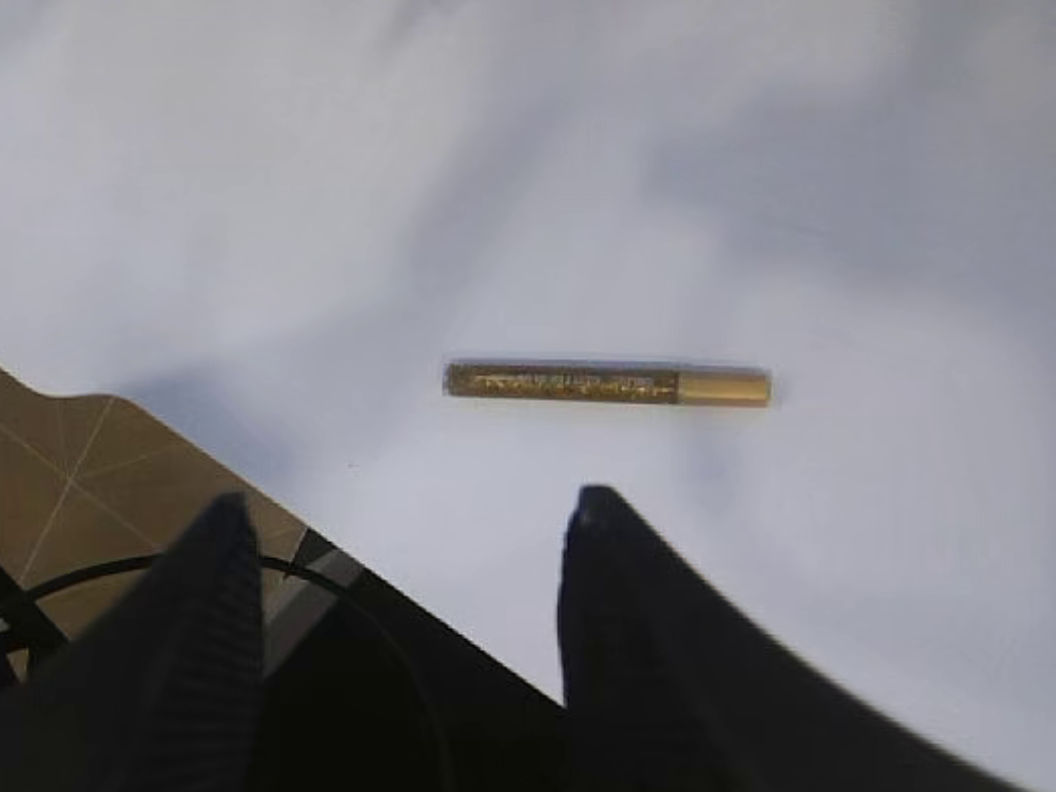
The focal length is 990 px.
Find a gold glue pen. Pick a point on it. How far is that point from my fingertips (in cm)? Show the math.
Where the fingertips would meet: pixel (403, 515), depth ≈ 12.1 cm
Gold glue pen: pixel (471, 378), depth ≈ 41.8 cm
Forward = object depth - fingertip depth = 41.8 - 12.1 = 29.7 cm
Right of the fingertips ≈ 2.6 cm
Down from the fingertips ≈ 0.5 cm
Total distance = √(forward² + right² + down²) = √(29.7² + 2.6² + 0.5²) = 29.8 cm
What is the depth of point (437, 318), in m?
0.44
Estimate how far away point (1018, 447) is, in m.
0.35
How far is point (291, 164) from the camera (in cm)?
47.4
